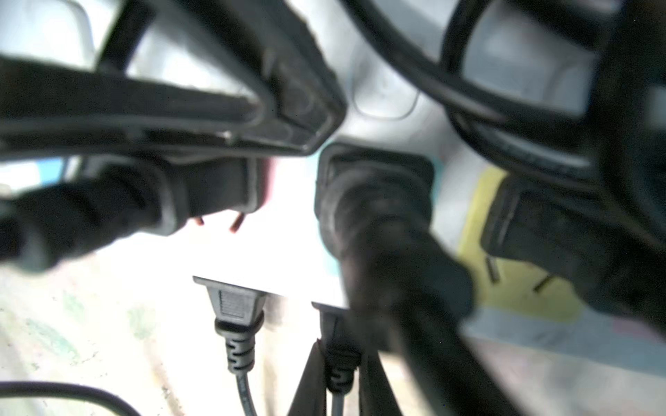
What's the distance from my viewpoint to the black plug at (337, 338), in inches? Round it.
roughly 3 inches
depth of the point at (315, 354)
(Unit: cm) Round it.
roughly 8 centimeters
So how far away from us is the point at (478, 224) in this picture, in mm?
roughly 65 millimeters
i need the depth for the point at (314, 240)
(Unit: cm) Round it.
roughly 7 centimeters
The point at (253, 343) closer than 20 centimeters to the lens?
yes
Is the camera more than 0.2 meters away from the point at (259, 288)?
no
